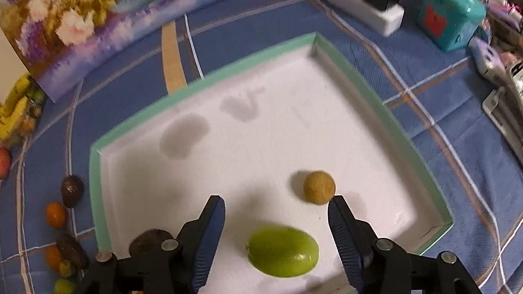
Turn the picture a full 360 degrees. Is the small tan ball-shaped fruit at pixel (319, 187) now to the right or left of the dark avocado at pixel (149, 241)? right
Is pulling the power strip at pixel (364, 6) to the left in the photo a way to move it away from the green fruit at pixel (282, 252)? no
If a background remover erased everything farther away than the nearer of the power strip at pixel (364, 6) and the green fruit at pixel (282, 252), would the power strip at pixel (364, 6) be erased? yes
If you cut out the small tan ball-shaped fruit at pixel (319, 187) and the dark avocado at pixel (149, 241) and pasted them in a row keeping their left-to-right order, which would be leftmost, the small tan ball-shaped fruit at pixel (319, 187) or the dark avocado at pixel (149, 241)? the dark avocado
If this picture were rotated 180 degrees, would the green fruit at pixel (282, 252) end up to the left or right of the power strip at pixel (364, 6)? right
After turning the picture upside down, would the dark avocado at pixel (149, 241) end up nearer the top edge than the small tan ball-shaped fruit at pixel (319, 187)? yes
